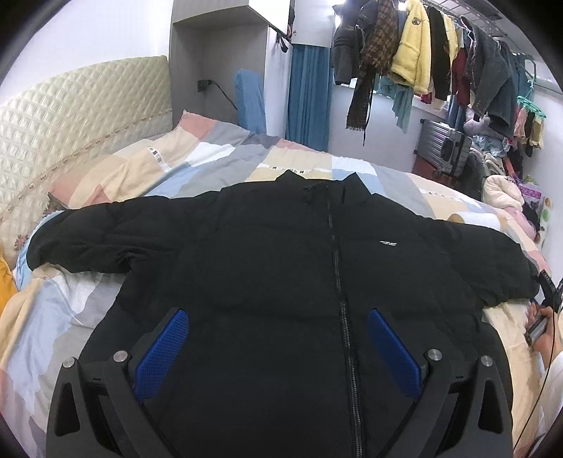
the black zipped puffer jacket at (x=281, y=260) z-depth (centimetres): 30.4
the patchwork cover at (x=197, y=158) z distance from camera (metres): 0.690
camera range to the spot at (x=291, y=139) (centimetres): 199.6
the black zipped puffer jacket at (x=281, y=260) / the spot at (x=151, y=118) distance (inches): 40.8
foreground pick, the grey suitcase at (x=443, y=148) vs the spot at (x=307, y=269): spot at (x=307, y=269)
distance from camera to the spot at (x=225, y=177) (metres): 0.583
